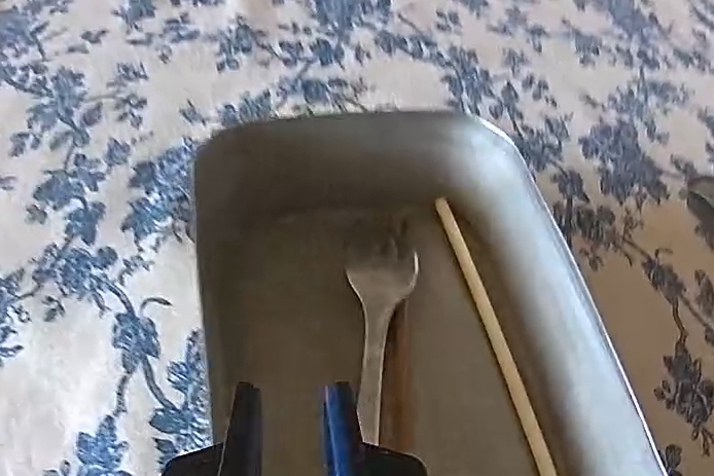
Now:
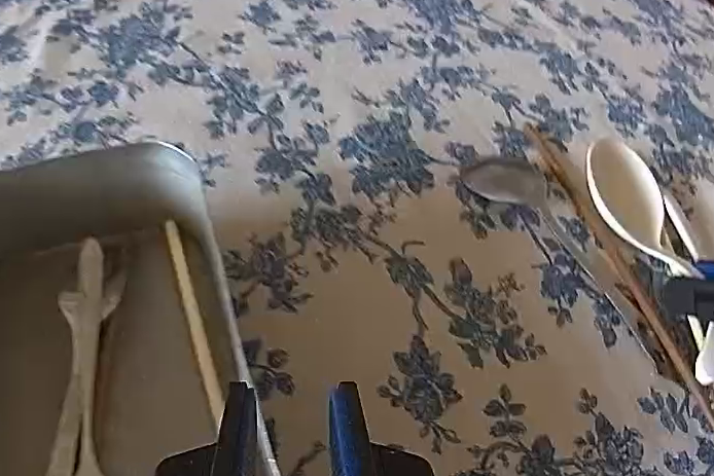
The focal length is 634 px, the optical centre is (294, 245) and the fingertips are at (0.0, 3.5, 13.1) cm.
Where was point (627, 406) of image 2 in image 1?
out of view
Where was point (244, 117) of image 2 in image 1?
[483, 101]
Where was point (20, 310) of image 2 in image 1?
[276, 281]
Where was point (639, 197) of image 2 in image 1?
out of view
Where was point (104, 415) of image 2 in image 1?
[400, 406]
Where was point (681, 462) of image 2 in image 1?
out of view
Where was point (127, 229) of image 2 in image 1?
[389, 203]
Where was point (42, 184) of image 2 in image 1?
[320, 140]
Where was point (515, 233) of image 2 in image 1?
out of view
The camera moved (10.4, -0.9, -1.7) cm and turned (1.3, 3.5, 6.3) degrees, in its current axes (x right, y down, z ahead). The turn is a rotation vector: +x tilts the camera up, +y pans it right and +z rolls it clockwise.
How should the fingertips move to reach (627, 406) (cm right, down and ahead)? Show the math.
Match in image 1: out of view, so can't triangulate
Estimated depth ≈ 23.6 cm
Right of the camera ≈ 14.1 cm
Down from the camera ≈ 6.8 cm
Offset = (right, down, depth) - fingertips = (14.1, 6.8, 23.6) - (0.0, 3.5, 13.1) = (14.1, 3.3, 10.5) cm
Between the fingers? no
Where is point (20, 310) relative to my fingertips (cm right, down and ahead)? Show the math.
Match in image 1: (276, 281)
Lens distortion: too large to triangulate
Estimated depth ≈ 26.6 cm
Right of the camera ≈ -12.4 cm
Down from the camera ≈ 3.0 cm
Offset = (right, down, depth) - fingertips = (-12.4, 3.0, 26.6) - (0.0, 3.5, 13.1) = (-12.4, -0.5, 13.5) cm
Between the fingers? no
